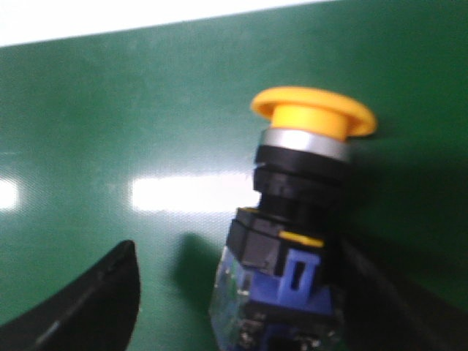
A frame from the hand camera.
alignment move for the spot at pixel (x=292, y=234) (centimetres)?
Right by 1 cm / up by 2 cm.
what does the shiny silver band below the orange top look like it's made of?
metal, by the look of it
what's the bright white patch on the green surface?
a light reflection
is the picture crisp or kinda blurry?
kinda blurry
